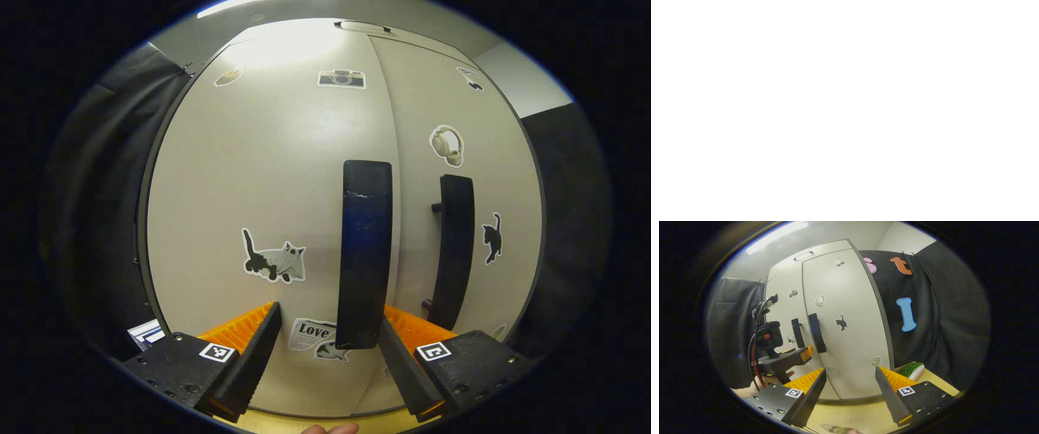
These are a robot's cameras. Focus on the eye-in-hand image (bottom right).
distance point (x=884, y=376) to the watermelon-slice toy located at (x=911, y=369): 510mm
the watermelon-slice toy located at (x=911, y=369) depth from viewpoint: 436mm
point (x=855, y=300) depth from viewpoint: 301mm
